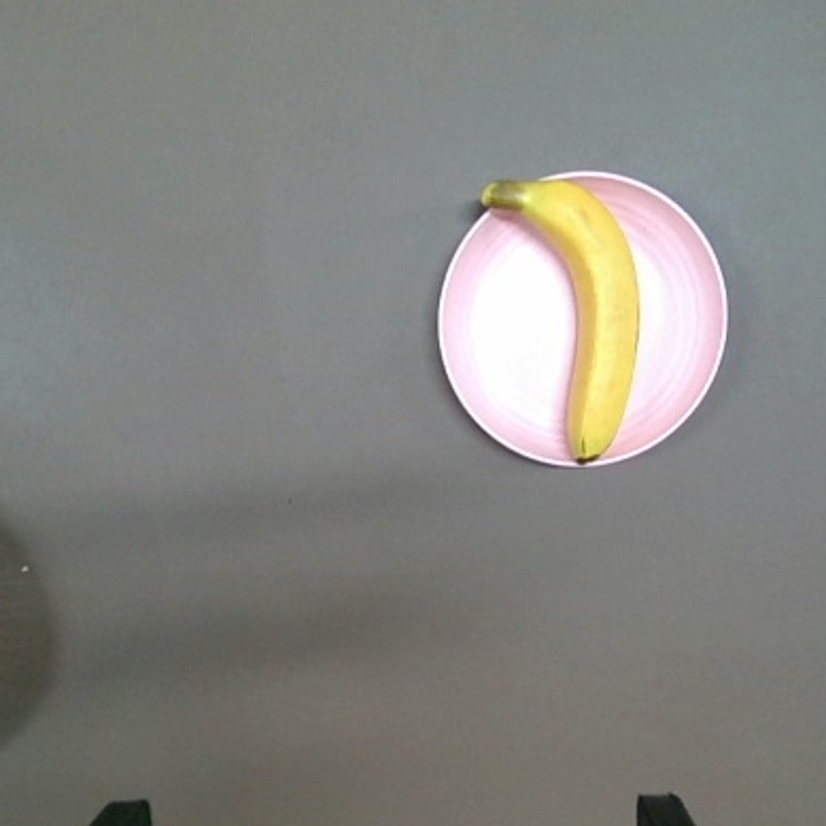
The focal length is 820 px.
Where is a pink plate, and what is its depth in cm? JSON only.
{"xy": [510, 319], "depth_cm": 57.6}
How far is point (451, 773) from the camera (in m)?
0.656
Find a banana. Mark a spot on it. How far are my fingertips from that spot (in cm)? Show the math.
Where the fingertips would meet: at (397, 812), depth ≈ 16.4 cm
Banana: at (601, 308), depth ≈ 54.0 cm
Forward = object depth - fingertip depth = 54.0 - 16.4 = 37.6 cm
Right of the fingertips ≈ 11.0 cm
Down from the fingertips ≈ -19.4 cm
Distance = √(forward² + right² + down²) = √(37.6² + 11.0² + (-19.4)²) = 43.7 cm
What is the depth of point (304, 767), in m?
0.658
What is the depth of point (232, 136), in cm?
56.4
